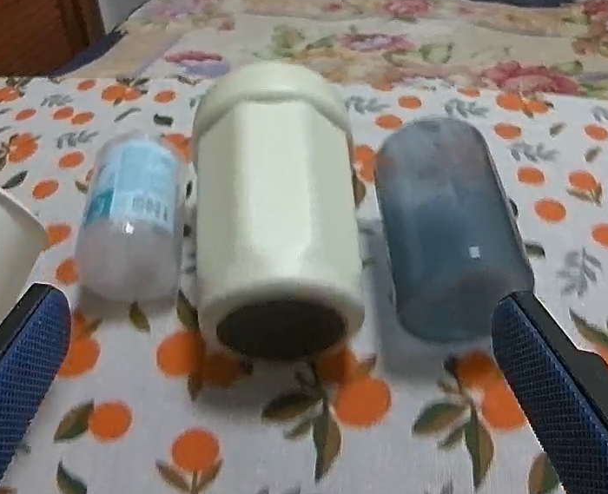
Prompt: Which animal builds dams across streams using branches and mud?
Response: The beaver

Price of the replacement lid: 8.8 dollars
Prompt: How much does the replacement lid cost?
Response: 8.8 dollars

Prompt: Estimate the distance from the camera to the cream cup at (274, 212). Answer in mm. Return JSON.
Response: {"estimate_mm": 214}

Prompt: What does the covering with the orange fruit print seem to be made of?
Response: It seems to be made of fabric.

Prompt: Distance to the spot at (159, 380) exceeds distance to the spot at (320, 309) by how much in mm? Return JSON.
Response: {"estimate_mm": 33}

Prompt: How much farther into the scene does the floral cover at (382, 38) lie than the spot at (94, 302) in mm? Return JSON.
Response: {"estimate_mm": 818}

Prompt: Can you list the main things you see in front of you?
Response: A clear labelled container, a cream container, a bluish-grey container, part of a white object, and patterned cloths

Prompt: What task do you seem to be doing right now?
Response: I seem to be reaching with my open gripper towards the containers in front of me, perhaps to pick one up.

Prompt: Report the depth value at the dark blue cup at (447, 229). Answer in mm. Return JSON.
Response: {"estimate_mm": 223}

